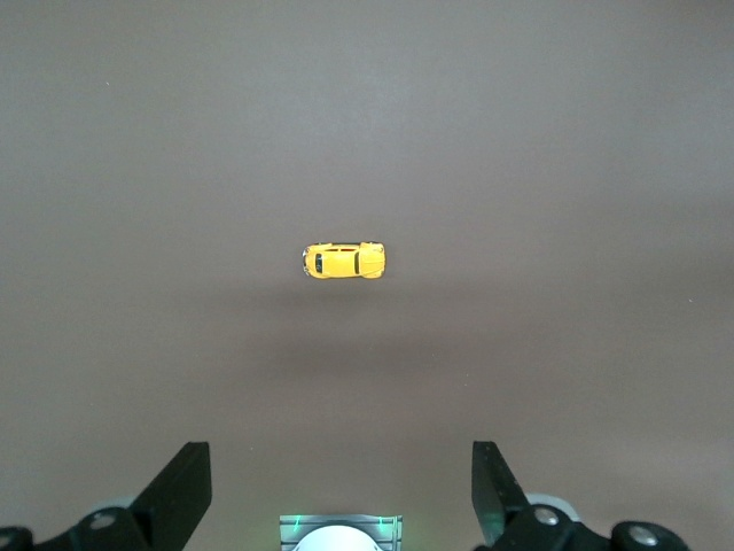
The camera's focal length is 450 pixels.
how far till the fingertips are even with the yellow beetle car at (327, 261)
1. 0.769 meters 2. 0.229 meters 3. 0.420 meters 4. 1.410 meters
3
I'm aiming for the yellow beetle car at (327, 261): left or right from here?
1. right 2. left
2
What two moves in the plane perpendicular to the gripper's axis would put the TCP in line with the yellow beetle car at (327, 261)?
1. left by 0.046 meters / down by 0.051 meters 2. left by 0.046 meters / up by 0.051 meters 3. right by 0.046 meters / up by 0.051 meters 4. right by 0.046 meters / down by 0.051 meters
2
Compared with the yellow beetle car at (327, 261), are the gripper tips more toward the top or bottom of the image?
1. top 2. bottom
2
